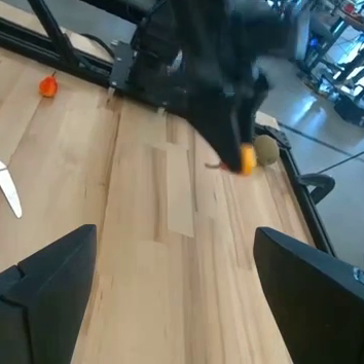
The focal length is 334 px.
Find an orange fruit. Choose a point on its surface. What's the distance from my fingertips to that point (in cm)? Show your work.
Where the fingertips would meet: pixel (183, 238), depth: about 10.9 cm
Orange fruit: pixel (246, 159), depth: about 33.0 cm
Forward = object depth - fingertip depth = 33.0 - 10.9 = 22.1 cm
Right of the fingertips: about 8.4 cm
Down from the fingertips: about -4.0 cm
Total distance = sqrt(forward^2 + right^2 + down^2) = sqrt(22.1^2 + 8.4^2 + (-4.0)^2) = 24.0 cm
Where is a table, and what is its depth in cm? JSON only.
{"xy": [134, 230], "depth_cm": 45.1}
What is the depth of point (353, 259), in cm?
213.5
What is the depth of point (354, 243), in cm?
226.1
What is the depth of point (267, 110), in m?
3.203
